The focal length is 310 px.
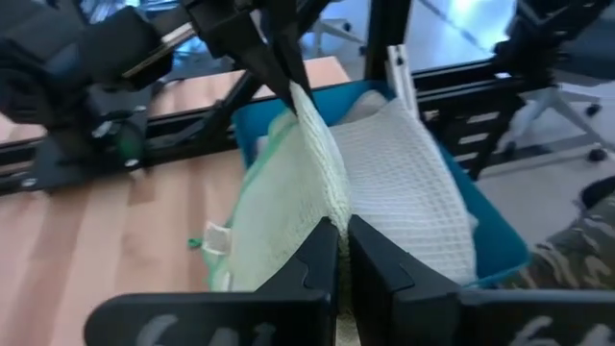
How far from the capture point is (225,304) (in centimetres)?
3.5

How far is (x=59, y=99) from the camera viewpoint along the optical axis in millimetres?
300

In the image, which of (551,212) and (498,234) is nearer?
(498,234)

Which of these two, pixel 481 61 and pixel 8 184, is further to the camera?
pixel 481 61

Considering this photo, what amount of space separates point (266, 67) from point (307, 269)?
17.4cm

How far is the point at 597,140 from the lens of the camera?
140.8cm

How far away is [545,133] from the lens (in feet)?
4.785

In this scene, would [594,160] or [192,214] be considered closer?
[192,214]

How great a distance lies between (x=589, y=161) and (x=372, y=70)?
4.911 ft

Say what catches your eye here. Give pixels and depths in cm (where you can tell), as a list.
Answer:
- pale waffle-textured cloth (404, 163)
- teal tray (500, 244): 25.3 cm

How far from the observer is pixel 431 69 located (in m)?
0.448

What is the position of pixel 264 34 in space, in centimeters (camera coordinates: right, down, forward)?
(-3.3, -10.2, 22.3)

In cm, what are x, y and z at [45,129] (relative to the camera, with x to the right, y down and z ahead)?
(-28.1, -5.0, 32.6)

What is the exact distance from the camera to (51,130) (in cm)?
32.8

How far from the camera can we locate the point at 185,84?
0.500 meters

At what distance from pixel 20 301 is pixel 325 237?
13.50 inches

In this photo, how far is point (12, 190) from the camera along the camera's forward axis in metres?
0.363

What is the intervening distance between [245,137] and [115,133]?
156mm
